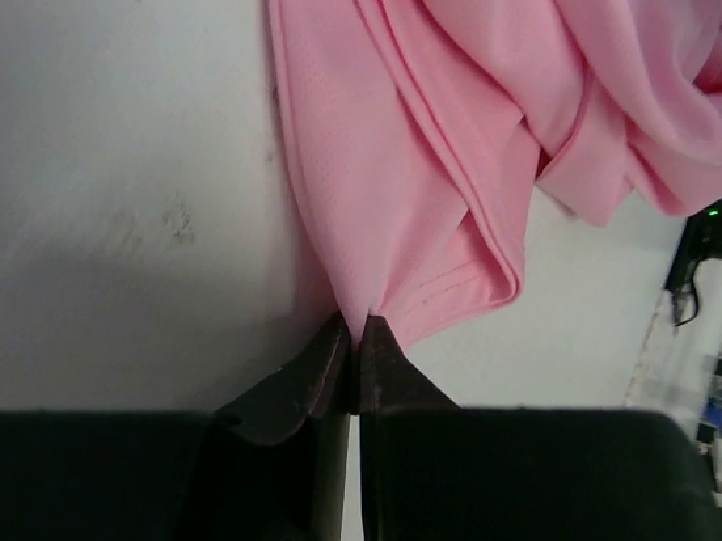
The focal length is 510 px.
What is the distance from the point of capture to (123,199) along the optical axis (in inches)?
3.70

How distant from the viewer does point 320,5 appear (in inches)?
4.64

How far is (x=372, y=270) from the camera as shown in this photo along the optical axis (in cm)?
14.0

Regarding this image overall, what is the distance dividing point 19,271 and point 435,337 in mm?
130

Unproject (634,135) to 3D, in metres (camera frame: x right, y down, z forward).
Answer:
(0.113, -0.056, 0.206)

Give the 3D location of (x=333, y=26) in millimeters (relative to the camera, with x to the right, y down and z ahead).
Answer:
(-7, -58, 122)

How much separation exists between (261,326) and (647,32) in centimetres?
16.6

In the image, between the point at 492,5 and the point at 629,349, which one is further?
the point at 629,349

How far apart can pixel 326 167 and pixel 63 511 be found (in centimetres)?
10.2

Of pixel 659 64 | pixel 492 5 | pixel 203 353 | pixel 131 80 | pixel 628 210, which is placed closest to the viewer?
pixel 131 80

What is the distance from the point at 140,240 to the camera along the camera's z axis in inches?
3.85

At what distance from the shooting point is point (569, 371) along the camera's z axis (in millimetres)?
298

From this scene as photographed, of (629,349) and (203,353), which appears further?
(629,349)

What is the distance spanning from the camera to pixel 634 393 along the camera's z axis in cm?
43.5

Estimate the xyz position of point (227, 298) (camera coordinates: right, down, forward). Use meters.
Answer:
(-0.030, 0.006, 0.115)

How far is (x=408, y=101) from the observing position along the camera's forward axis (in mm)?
142

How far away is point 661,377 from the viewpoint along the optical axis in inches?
19.99

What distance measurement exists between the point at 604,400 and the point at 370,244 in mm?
312

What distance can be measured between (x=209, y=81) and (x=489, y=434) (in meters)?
0.092

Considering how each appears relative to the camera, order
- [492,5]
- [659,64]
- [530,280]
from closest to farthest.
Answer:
[492,5], [659,64], [530,280]

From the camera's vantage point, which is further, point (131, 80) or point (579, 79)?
point (579, 79)

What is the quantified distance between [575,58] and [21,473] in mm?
188

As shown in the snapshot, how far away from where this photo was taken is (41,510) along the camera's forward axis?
0.101ft
